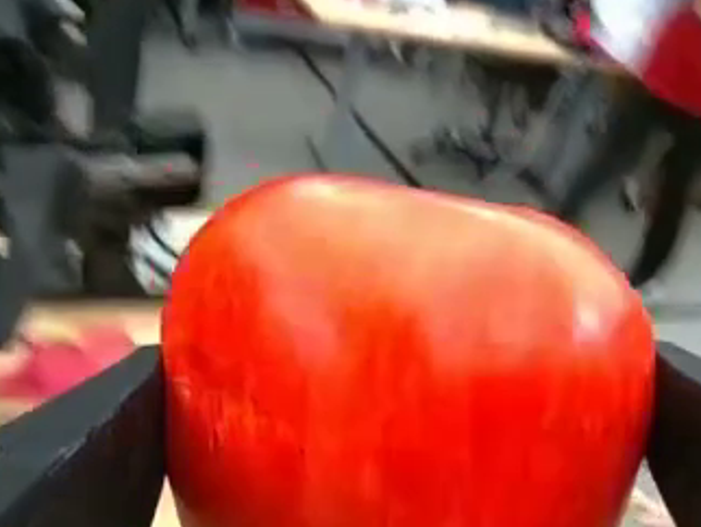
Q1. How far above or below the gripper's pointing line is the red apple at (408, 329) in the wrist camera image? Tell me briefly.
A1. Just 0.019 m up.

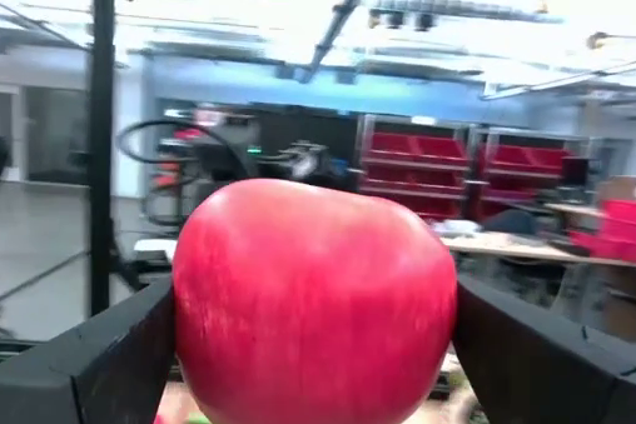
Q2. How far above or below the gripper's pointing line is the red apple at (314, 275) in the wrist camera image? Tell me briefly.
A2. Just 0.018 m up.

